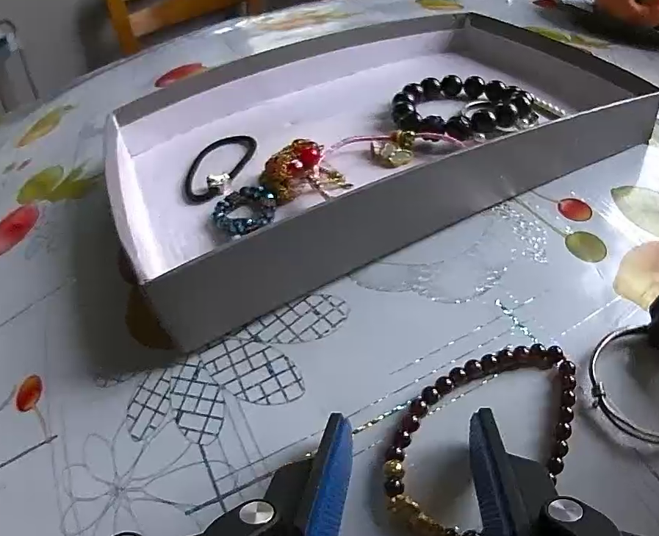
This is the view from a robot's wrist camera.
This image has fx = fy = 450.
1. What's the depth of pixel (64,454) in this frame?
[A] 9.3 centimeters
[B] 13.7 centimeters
B
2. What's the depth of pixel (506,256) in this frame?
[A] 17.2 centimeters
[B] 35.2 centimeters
A
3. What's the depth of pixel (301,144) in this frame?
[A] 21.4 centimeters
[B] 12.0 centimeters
A
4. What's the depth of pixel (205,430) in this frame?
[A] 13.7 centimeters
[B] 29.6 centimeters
A
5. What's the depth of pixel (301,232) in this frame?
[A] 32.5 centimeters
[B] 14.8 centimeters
B
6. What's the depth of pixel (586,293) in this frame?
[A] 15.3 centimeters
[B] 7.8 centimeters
A
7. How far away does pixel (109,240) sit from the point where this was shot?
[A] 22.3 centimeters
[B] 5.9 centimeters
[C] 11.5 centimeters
A
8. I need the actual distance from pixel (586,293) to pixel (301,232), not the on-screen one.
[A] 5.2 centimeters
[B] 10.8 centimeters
B
